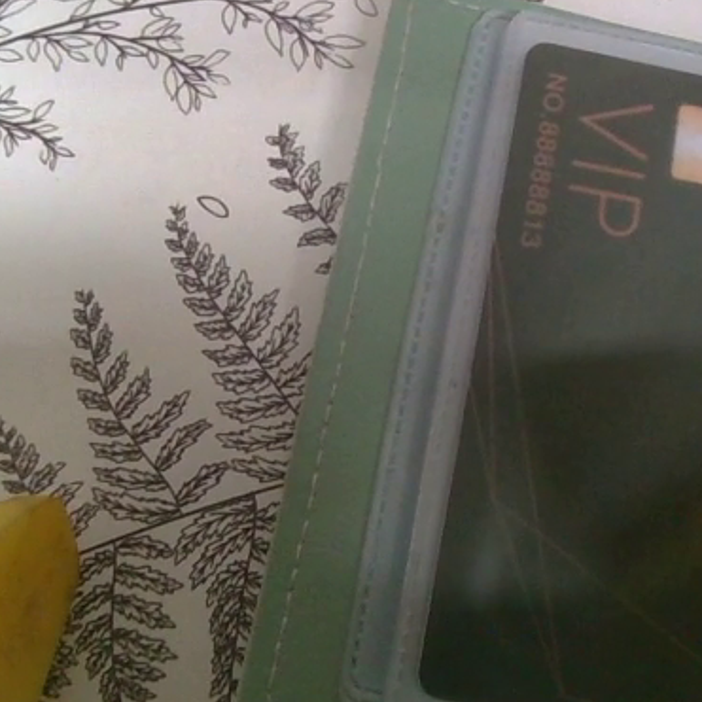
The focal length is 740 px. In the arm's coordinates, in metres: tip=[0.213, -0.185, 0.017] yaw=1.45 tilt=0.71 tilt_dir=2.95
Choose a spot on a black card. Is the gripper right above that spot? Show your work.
Black card: pixel (672, 345)
Spot straight below the gripper: (438, 526)
Error right in the image ≈ 0.031 m
Error up in the image ≈ 0.022 m
Image right, in the arm's axes = (cos(yaw), sin(yaw)) = (cos(1.45), sin(1.45)) = (0.121, 0.993)
Image up, in the arm's axes = (-sin(yaw), cos(yaw)) = (-0.993, 0.121)
Move = error right × image right + error up × image up = 0.031 × (0.121, 0.993) + 0.022 × (-0.993, 0.121) = (-0.018, 0.033) m
New position = tip + move = (0.213, -0.185) + (-0.018, 0.033) = (0.195, -0.152) m
Length of the move = √((-0.018)² + 0.033²) = 0.038 m
Lined up (within 0.02 m)? 0.038 ≥ 0.02, so no
